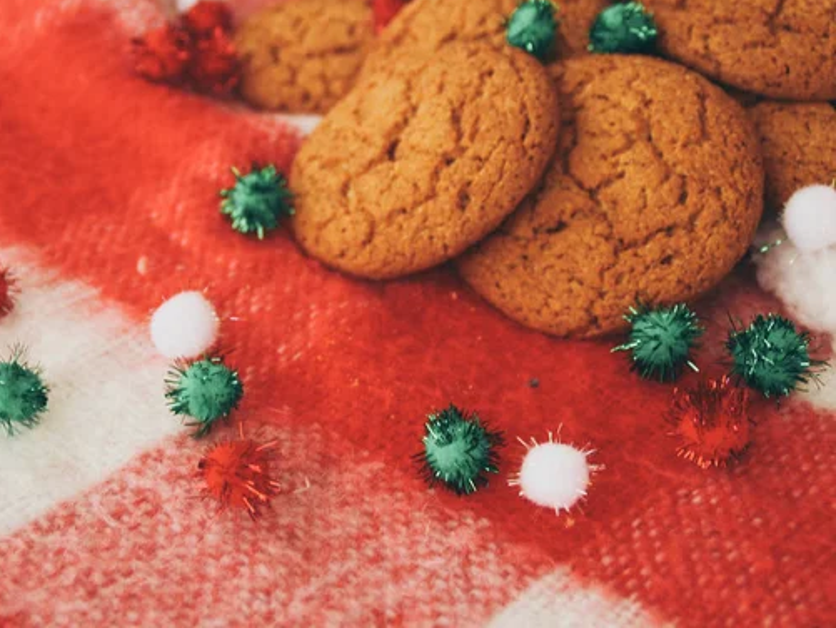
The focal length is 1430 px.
<question>Give me the width of the white pom pom @ (554, 475), please. [centimetres]</question>
<answer>1.5</answer>
<question>Would the round cookie @ (626, 199) make it through a 9 centimetres-wide passage?</question>
<answer>yes</answer>
<question>Determine the physical width of the red pom pom @ (711, 421). [centimetres]</question>
<answer>1.5</answer>
<question>How wide should I open the fingers to get around the green pom pom @ (771, 356) (centimetres)?</question>
<answer>1.7</answer>
